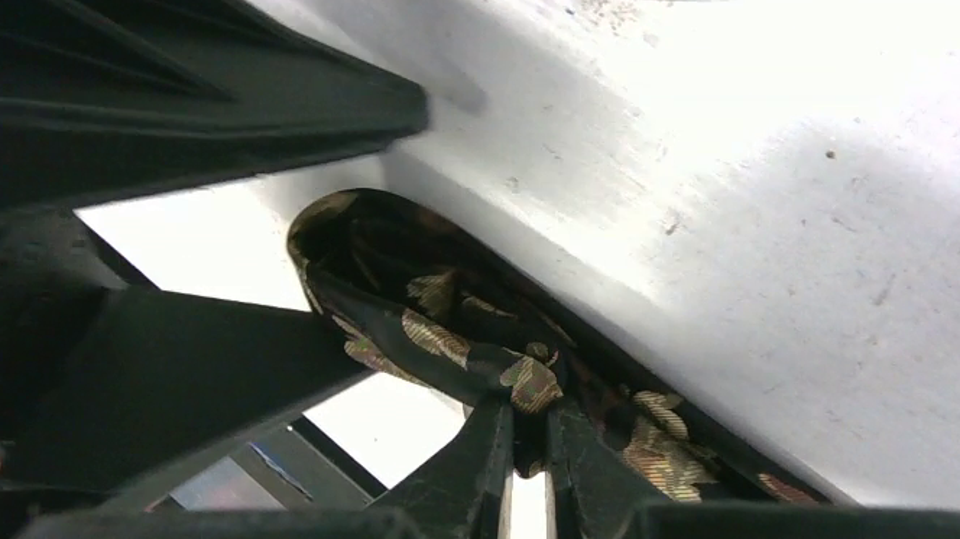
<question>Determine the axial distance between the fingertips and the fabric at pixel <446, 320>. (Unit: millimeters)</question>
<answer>About 13mm.</answer>
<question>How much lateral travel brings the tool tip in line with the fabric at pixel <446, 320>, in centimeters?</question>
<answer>1.9cm left.</answer>
